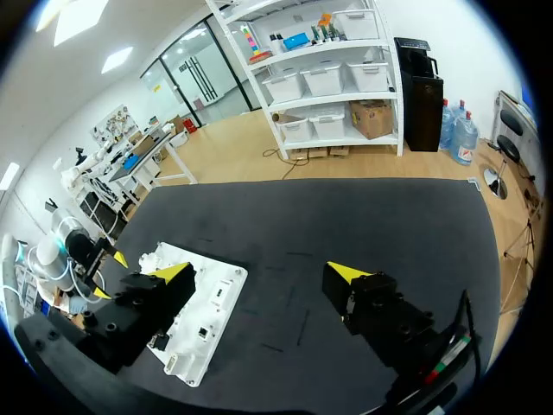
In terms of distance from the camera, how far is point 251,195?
17.17 inches

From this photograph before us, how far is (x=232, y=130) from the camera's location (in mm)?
2755

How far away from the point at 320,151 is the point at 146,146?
5.767ft

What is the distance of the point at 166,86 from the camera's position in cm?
282.4

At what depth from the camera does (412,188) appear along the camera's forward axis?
10.54 inches

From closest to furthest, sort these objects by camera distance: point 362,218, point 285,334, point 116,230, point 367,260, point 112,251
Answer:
point 285,334, point 367,260, point 362,218, point 112,251, point 116,230

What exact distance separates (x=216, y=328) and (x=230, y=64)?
11.008 ft

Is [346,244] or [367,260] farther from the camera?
[346,244]

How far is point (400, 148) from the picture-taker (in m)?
1.14

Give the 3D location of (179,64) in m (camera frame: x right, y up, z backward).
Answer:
(-1.670, 2.640, -2.437)

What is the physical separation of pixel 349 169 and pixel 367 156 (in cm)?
22.4

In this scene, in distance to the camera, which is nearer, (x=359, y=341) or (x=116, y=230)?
(x=359, y=341)

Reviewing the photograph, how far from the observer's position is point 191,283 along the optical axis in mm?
103

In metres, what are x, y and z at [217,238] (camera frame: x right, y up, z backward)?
(-0.108, -0.077, -0.386)

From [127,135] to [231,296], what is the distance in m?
4.10

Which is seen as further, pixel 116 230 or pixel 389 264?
pixel 116 230

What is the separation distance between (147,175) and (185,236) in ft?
6.75

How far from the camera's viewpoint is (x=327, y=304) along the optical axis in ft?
0.70

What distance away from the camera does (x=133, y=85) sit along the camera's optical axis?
8.388 feet

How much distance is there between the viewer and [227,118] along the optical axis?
3.32 metres

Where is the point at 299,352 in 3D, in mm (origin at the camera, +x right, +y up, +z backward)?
(43, -200, -181)

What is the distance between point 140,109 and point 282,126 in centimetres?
351.9

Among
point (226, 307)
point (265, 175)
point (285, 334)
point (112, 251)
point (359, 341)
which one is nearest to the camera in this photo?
point (359, 341)
